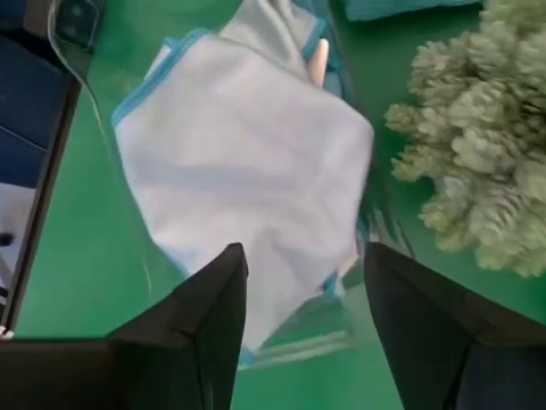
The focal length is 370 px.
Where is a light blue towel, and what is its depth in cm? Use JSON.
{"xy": [246, 160], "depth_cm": 19.8}
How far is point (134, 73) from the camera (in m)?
0.326
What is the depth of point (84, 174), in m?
0.345
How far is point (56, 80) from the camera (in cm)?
49.0
